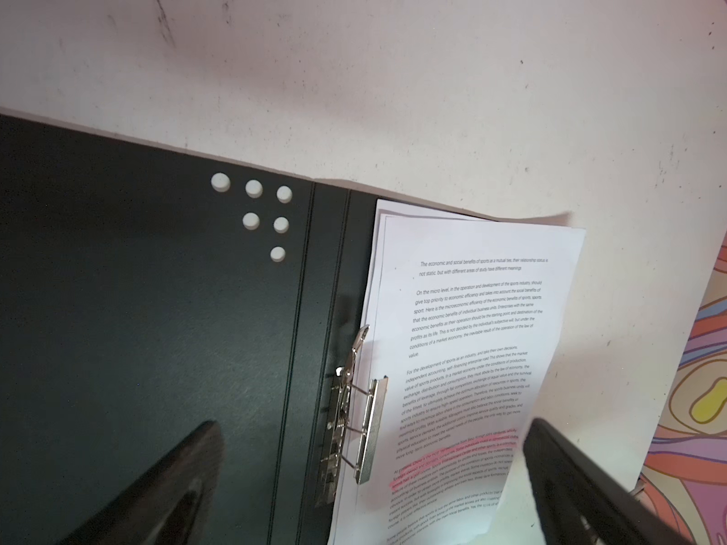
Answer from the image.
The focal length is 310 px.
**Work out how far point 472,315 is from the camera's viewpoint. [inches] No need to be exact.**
approximately 10 inches

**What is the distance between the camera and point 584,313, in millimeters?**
approximately 340 millimeters

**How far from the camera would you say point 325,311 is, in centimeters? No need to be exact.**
approximately 18 centimeters

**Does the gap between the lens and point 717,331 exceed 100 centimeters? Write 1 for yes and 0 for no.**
0

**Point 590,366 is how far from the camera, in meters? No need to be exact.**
approximately 0.38 meters

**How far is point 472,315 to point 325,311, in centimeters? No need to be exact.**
approximately 13 centimeters

